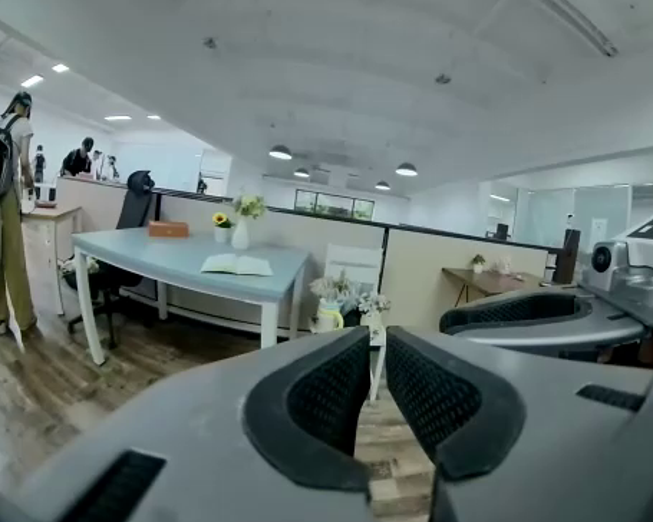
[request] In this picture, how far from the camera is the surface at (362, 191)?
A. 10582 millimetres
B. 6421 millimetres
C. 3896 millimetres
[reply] B
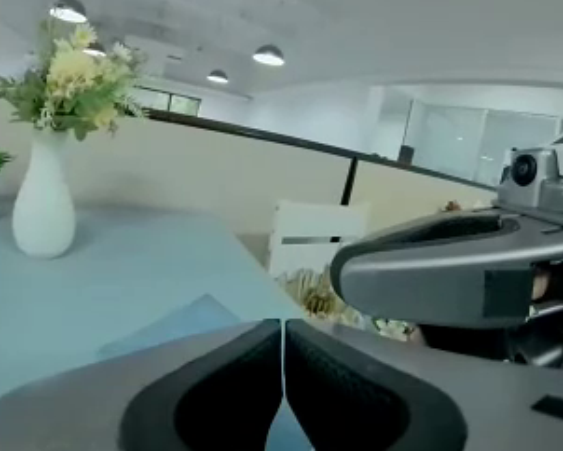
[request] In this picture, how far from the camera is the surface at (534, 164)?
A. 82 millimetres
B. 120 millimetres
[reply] B
